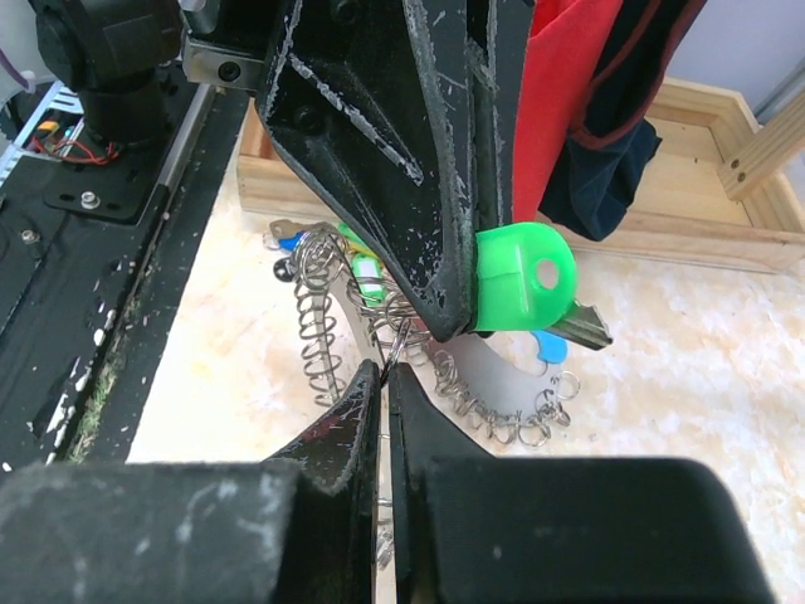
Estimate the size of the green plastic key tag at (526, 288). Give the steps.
Physical size ≈ 2.1 cm
Edges: (526, 223), (526, 330)
Apparent size = 330 - 223 = 107 px
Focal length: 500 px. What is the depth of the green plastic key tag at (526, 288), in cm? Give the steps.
Distance = focal length * physical size / apparent size = 500 * 2.1 / 107 = 9.8 cm
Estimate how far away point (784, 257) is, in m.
0.509
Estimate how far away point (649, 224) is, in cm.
46.0
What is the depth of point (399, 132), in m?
0.116
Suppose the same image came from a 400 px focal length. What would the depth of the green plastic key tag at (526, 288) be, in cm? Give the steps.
Distance = focal length * physical size / apparent size = 400 * 2.1 / 107 = 7.9 cm
